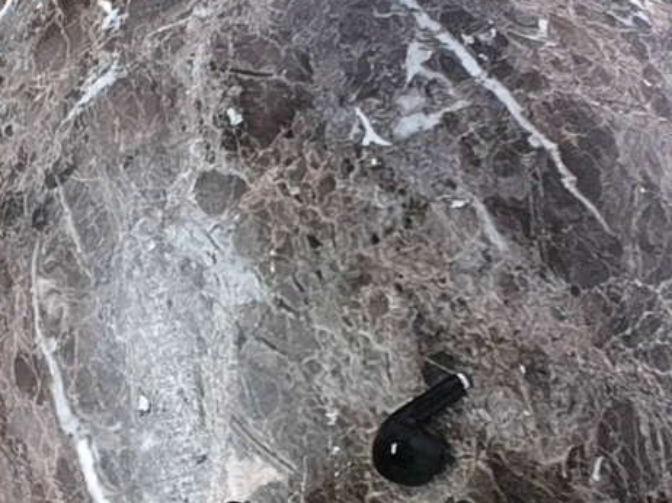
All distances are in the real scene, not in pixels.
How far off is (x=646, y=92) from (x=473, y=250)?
9.9 centimetres

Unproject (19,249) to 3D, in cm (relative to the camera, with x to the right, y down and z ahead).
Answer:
(-11.1, -0.2, 15.1)

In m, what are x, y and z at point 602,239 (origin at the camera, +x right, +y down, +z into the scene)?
(0.080, -0.004, 0.135)

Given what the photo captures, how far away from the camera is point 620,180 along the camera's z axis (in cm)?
14.2

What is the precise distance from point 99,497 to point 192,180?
3.96 inches

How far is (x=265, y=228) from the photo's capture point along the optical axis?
0.145m

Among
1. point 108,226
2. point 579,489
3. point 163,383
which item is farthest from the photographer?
point 108,226

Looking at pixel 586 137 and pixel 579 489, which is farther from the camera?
pixel 586 137

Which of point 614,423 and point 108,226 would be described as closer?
point 614,423

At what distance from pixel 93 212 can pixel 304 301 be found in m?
0.079

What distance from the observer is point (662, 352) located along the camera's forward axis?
12.0 cm

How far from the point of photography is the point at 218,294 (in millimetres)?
138

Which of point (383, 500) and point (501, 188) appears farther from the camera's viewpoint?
point (501, 188)

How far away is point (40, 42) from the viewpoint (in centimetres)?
19.4

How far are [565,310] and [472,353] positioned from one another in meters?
0.030

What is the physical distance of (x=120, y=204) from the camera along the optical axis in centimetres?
15.3

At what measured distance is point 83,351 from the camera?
135 millimetres

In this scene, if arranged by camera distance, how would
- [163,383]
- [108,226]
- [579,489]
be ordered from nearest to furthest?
[579,489] < [163,383] < [108,226]

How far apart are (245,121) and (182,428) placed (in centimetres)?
9.8

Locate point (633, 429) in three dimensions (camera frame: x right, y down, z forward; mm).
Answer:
(81, 48, 113)

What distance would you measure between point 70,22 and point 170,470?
0.200m

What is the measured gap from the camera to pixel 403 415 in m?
0.117

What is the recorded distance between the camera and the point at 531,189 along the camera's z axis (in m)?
0.143
